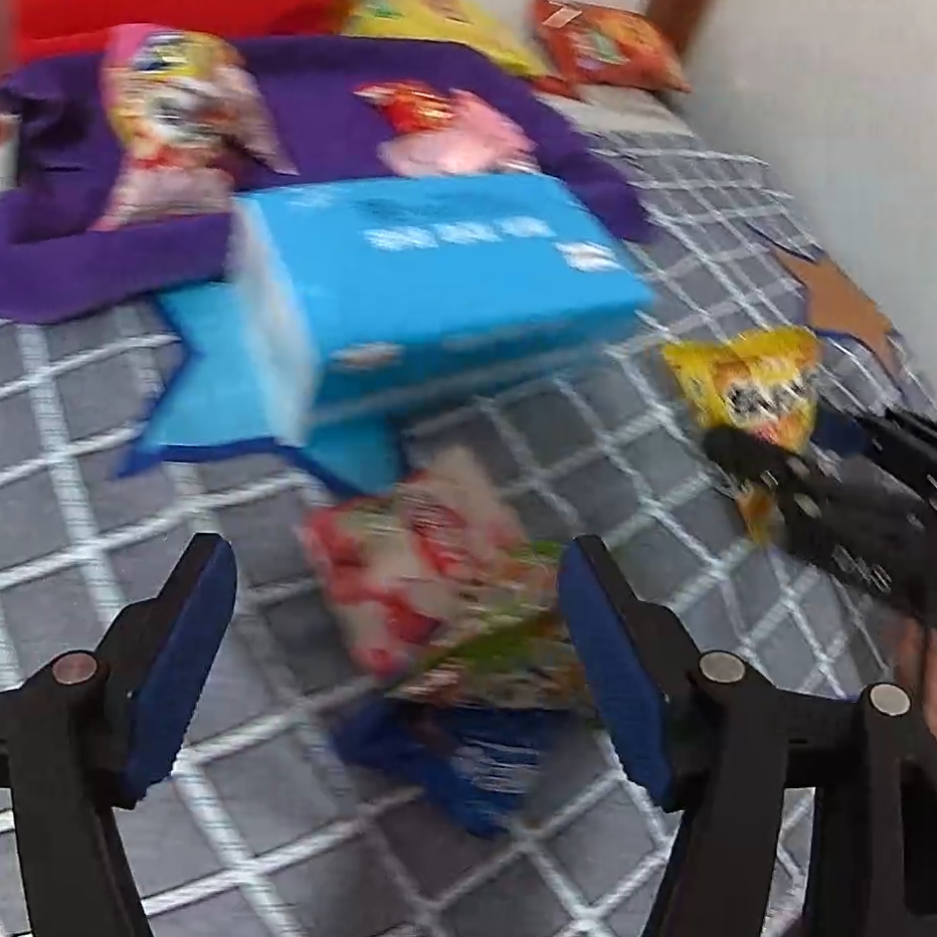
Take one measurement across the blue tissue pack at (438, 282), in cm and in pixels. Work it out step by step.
Physical size ≈ 9.2 cm
Edge pixels: (409, 177), (469, 394)
Size in pixels = √((469 − 409)² + (394 − 177)²) = 225 px
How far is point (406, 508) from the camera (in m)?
0.207
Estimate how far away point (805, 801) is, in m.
0.171
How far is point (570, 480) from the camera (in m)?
0.247
